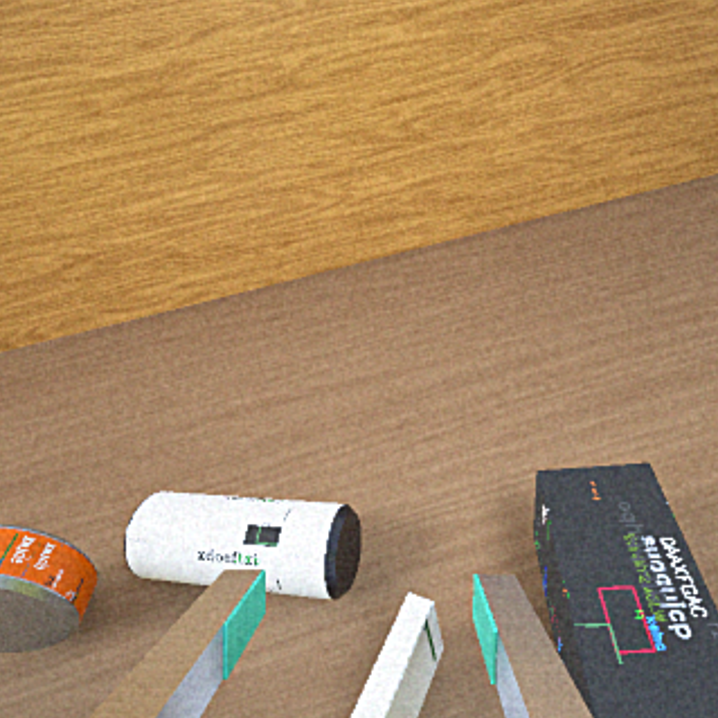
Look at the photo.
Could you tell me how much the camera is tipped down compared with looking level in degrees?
35
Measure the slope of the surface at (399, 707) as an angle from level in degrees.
89
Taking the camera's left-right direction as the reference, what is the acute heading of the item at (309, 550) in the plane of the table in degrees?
15
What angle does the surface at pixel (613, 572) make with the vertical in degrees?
90
